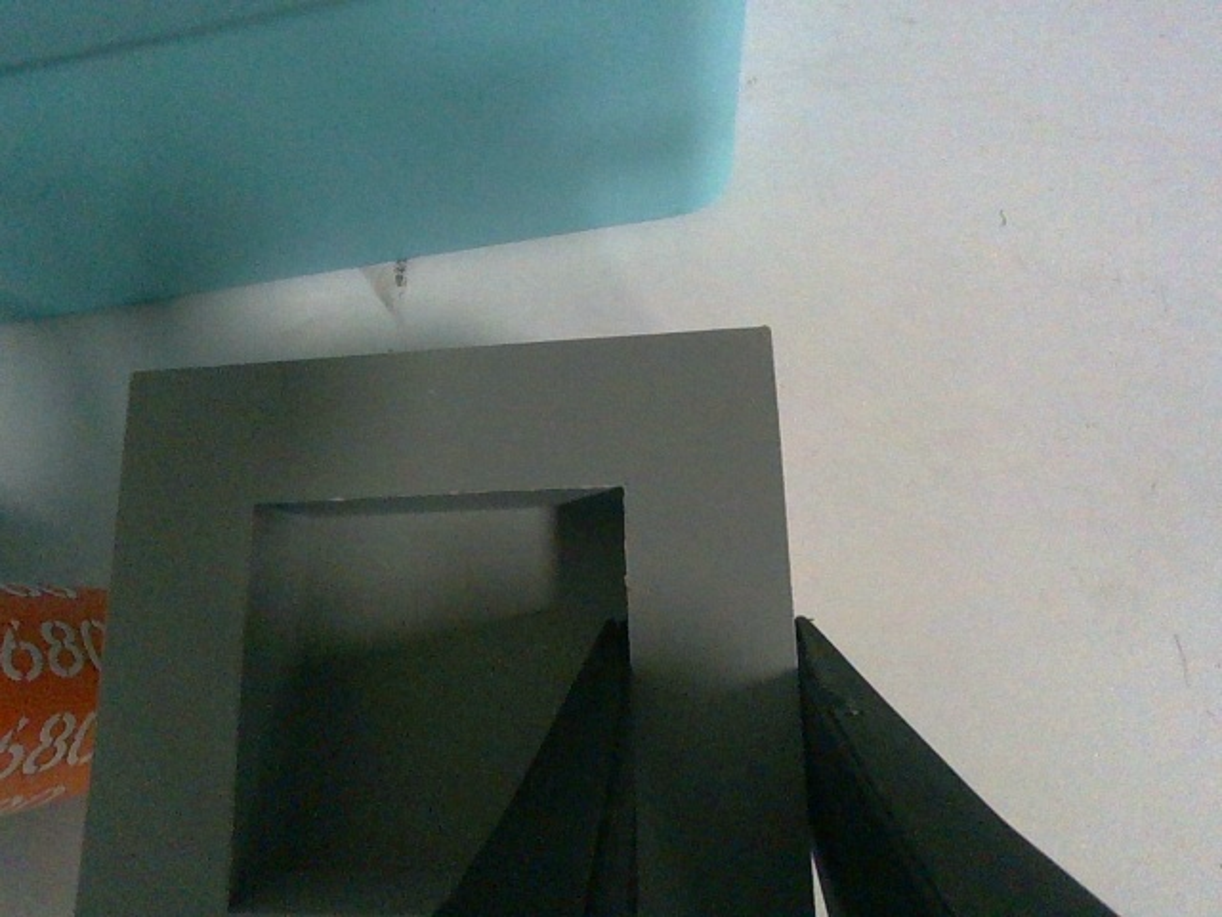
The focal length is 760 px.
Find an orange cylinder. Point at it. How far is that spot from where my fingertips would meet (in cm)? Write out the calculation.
Where the fingertips would meet: pixel (671, 638), depth ≈ 10.0 cm
Orange cylinder: pixel (52, 625), depth ≈ 14.9 cm
Ahead = object depth − fingertip depth = 14.9 − 10.0 = 4.9 cm
Right of the fingertips ≈ -11.9 cm
Down from the fingertips ≈ 0.9 cm
Distance = √(ahead² + right² + down²) = √(4.9² + (-11.9)² + 0.9²) = 12.9 cm
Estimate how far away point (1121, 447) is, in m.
0.164
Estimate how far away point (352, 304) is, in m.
0.207
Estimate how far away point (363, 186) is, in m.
0.164
